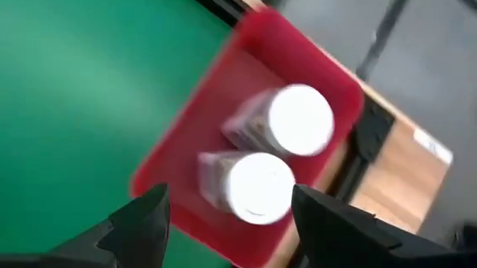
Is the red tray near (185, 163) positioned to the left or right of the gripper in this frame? left
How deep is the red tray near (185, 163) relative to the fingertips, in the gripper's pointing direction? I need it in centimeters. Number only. 15.3
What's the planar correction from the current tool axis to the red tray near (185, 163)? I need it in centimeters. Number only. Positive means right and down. [-3.1, 5.4]
